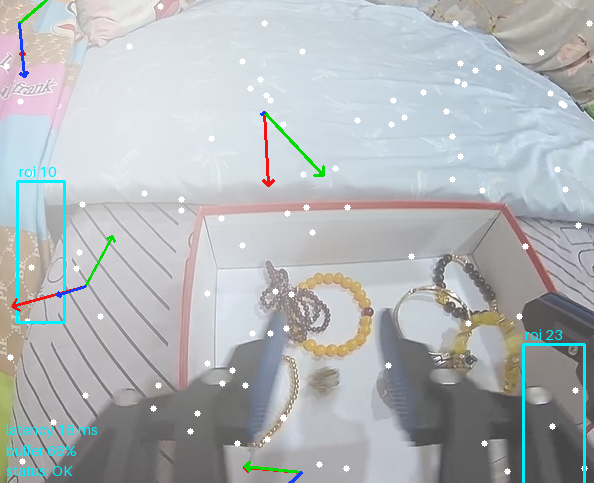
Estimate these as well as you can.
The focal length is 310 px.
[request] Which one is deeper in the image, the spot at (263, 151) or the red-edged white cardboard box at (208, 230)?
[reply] That's the spot at (263, 151).
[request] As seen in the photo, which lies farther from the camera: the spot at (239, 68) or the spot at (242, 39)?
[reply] The spot at (242, 39), by depth.
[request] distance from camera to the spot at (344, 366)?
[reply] Depth: 19.1 cm.
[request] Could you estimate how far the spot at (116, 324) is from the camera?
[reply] It's roughly 19.5 cm from the lens.
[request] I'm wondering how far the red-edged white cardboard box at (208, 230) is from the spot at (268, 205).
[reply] approx 4.3 cm
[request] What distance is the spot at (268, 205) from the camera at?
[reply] That's 19.4 cm.
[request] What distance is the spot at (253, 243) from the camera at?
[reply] Maybe 21.4 cm.
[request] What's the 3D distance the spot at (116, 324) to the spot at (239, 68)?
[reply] My estimate is 35.6 cm.
